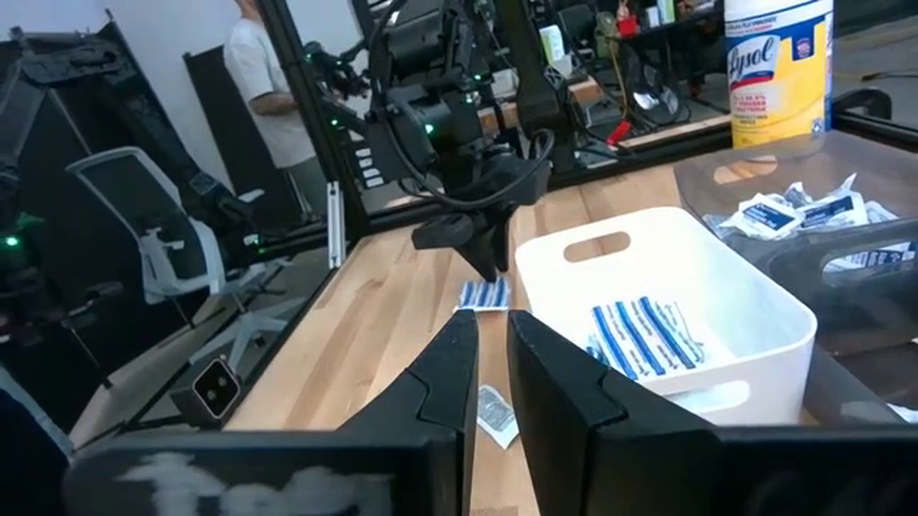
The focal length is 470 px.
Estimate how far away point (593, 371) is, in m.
0.075
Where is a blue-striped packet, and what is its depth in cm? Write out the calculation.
Position in the image: (482, 295)
Edge pixels: (460, 296), (510, 293)
Apparent size = sqrt((510 - 460)^2 + (296 - 293)^2) = 50 px
Physical size ≈ 5.6 cm
Distance from the camera = focal length * physical size / apparent size = 470 * 5.6 / 50 = 52.6 cm
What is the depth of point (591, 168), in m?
0.733
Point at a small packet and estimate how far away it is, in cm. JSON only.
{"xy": [495, 410], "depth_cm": 34.3}
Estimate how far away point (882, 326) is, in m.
0.300
